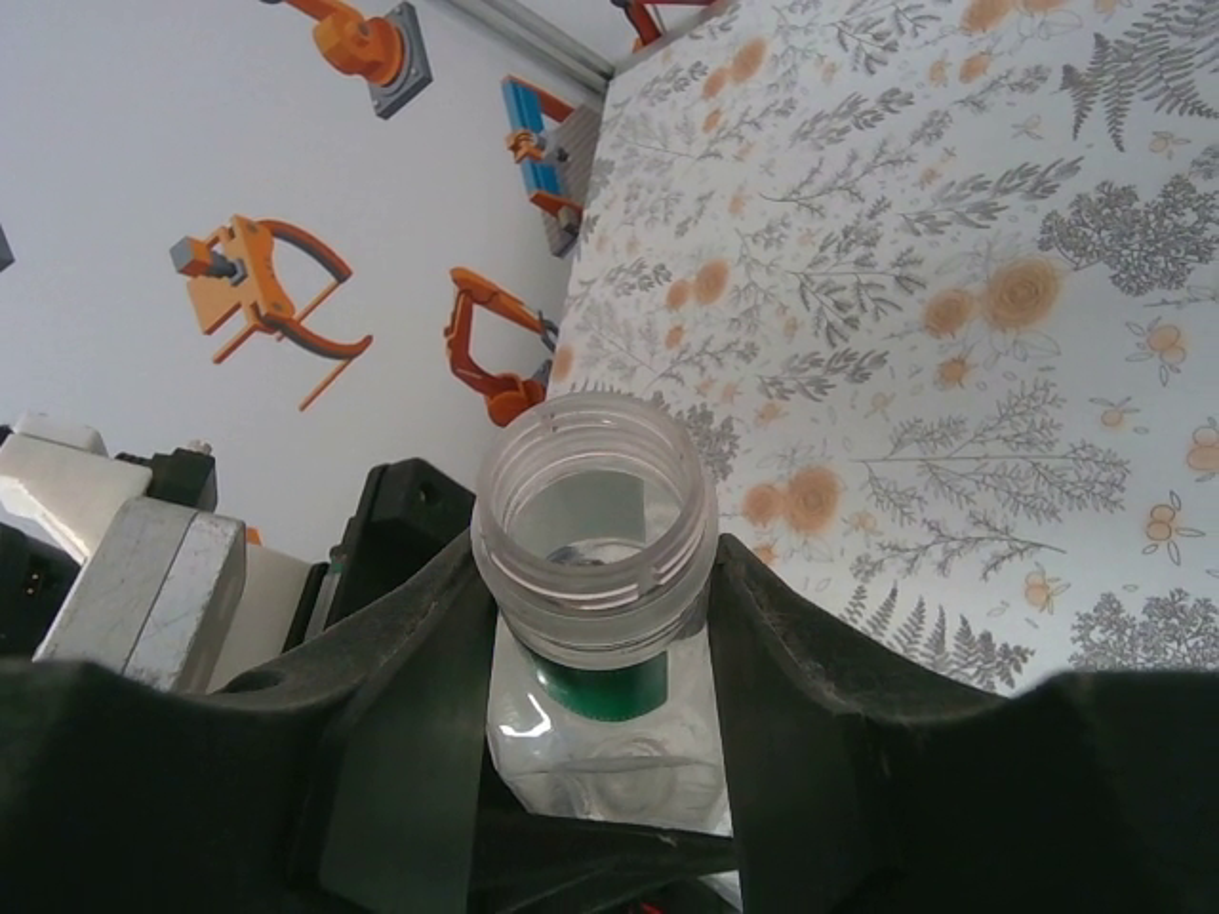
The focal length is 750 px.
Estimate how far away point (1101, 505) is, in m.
0.357
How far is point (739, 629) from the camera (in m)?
0.109
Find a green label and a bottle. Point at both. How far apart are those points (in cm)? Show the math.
Green label: pixel (623, 694), depth ≈ 14.5 cm
Bottle: pixel (595, 528), depth ≈ 14.5 cm
Gap across the image ≈ 3.3 cm
Depth gap = 14.5 - 14.5 = 0.0 cm
Distance = √(gap across the image² + depth gap²) = √(3.3² + 0.0²) = 3.3 cm
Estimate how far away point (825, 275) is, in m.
0.526
